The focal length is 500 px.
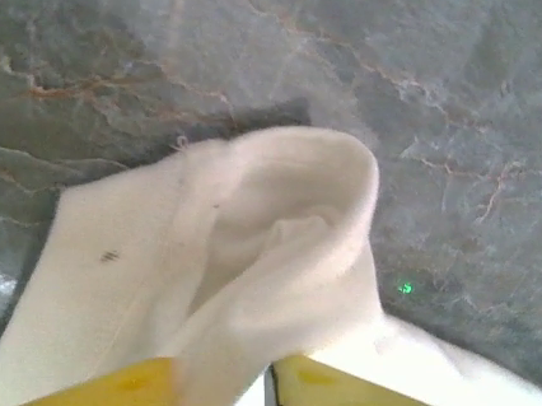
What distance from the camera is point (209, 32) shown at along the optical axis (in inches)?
3.53

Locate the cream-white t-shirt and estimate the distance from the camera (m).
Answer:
(260, 229), 0.118 m

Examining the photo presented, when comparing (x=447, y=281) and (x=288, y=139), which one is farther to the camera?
(x=447, y=281)

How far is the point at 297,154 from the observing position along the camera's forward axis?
4.41 inches

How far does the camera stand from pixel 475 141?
142mm

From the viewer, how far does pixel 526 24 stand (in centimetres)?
12.6

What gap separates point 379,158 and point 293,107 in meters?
0.03

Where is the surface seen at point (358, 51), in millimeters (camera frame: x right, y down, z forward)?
(18, -32, 107)

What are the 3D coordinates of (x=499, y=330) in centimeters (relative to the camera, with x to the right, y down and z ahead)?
(9.2, 5.2, 21.5)

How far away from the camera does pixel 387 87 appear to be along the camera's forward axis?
117 millimetres

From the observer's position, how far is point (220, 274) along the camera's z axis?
11.6 cm

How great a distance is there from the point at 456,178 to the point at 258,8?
0.270 feet

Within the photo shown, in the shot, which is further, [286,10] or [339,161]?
[339,161]

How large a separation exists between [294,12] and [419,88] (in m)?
0.04

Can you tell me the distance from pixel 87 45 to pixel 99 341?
6.8 centimetres

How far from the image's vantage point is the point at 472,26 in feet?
0.39

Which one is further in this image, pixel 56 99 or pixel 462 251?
pixel 462 251

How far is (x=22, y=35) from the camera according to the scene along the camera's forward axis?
0.246 ft
